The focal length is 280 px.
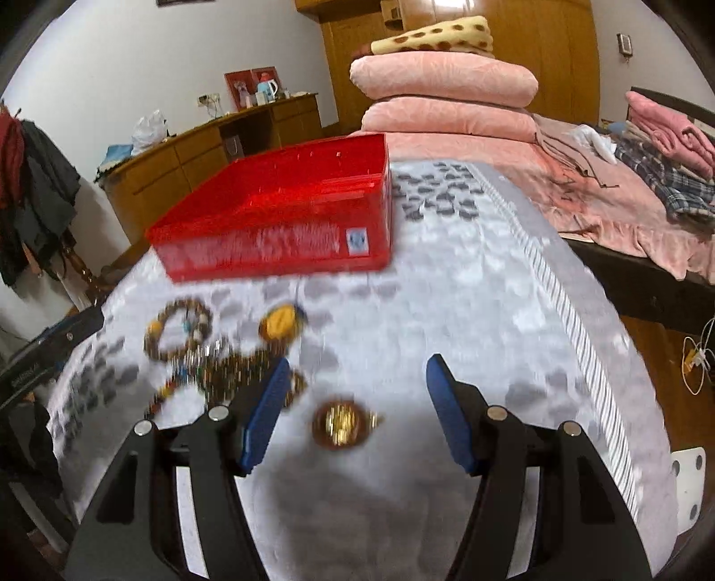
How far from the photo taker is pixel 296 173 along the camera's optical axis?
385 millimetres

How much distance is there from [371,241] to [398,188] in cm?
17.3

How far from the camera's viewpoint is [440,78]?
0.648 meters

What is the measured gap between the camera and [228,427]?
0.213ft

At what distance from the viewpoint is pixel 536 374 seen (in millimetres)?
130

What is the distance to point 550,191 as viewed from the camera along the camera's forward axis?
0.583 metres

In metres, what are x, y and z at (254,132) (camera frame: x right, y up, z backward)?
(-0.887, 1.366, -1.935)

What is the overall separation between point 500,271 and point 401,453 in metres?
0.156

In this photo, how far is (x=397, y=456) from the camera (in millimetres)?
114

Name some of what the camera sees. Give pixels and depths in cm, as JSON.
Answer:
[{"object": "gold pendant", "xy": [342, 422], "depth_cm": 13.0}]

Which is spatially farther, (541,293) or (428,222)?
(428,222)

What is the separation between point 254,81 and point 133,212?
188.4cm

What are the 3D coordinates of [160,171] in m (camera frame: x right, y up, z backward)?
(-1.143, 0.700, -1.157)

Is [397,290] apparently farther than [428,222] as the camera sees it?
No

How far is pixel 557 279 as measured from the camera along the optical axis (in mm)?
180

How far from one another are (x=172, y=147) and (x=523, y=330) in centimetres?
182.0

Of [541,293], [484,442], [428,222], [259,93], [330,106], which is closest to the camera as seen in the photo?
[484,442]

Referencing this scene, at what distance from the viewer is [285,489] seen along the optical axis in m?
0.106
